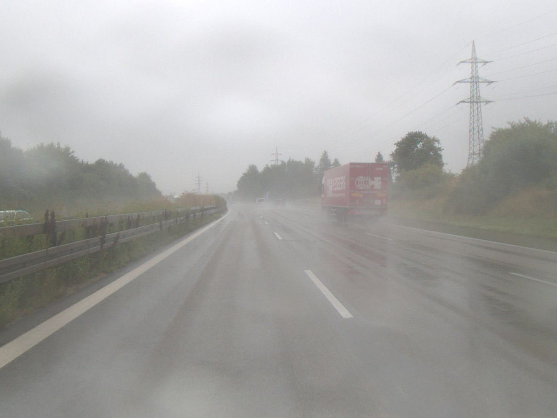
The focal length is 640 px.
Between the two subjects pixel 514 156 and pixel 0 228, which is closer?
pixel 0 228

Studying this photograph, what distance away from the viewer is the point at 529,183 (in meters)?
44.1

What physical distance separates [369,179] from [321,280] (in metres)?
30.7

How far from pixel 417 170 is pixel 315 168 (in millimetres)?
6671

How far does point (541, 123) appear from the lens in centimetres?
4904

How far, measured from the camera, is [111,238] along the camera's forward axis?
15524 millimetres

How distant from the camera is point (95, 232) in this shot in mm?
14336

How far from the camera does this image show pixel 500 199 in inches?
1809

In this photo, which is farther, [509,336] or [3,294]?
[3,294]

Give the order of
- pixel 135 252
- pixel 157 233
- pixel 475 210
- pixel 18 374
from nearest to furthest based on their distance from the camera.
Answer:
pixel 18 374
pixel 135 252
pixel 157 233
pixel 475 210

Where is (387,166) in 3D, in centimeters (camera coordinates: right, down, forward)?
(722, -273, 4281)

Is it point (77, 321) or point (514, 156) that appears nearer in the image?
point (77, 321)

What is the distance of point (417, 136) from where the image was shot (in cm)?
4220

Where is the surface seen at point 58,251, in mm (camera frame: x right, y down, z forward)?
(-3860, 715, 11213)

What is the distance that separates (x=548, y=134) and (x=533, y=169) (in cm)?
269

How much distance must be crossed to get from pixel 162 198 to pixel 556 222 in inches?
830

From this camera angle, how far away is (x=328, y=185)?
42.9m

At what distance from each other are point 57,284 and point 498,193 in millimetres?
39140

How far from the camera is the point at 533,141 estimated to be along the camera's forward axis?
44.6 meters

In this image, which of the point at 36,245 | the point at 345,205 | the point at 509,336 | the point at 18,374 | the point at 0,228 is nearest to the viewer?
the point at 18,374

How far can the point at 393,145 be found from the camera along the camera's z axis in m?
42.5

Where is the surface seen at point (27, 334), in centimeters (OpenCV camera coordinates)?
(-280, 133, 711)

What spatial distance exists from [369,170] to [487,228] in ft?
29.5
